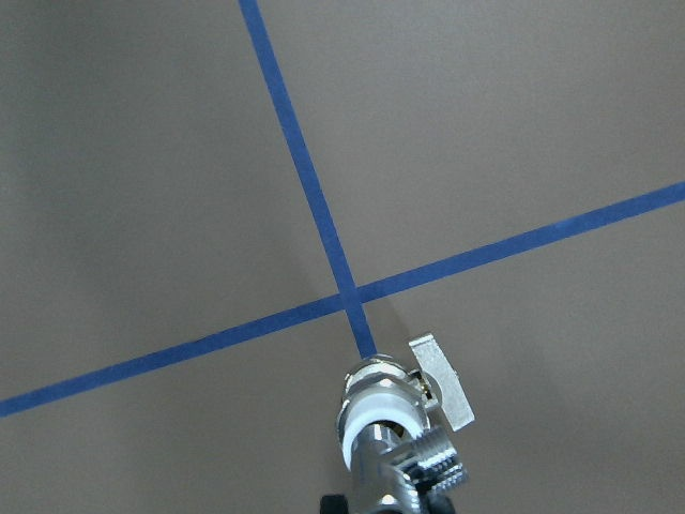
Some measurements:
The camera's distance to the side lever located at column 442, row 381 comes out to 24 centimetres.
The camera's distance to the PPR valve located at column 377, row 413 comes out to 20 centimetres.
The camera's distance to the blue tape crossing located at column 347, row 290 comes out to 29 centimetres.
